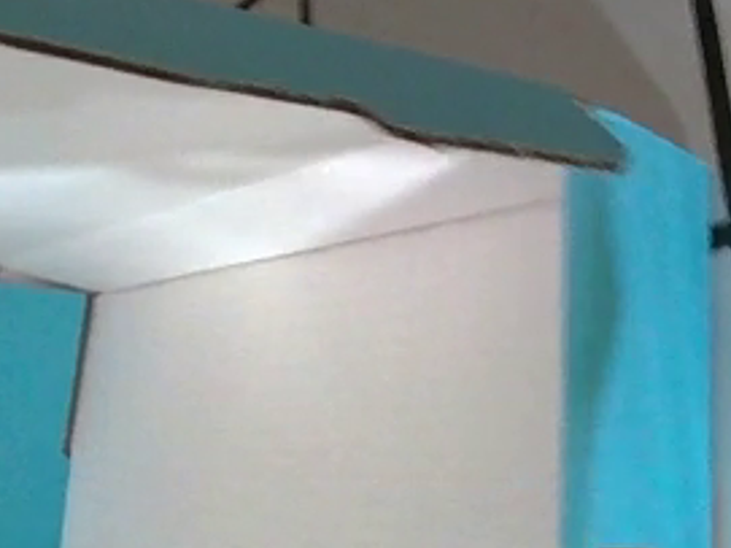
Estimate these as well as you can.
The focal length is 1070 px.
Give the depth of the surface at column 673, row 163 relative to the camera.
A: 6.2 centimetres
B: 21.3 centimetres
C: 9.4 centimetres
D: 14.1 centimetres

D

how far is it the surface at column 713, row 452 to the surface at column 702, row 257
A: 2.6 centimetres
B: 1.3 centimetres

A

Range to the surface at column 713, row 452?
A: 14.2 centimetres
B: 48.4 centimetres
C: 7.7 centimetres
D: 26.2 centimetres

A

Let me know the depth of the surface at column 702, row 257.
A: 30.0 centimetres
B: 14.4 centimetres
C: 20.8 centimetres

B

